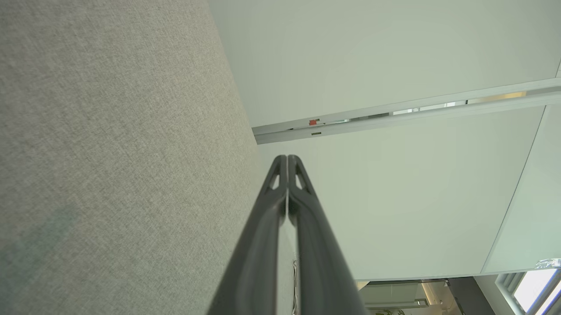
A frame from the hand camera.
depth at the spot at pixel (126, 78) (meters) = 0.168
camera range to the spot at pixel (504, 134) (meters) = 0.690
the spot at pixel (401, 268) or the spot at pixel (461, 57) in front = spot at pixel (461, 57)
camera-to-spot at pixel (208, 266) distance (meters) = 0.236
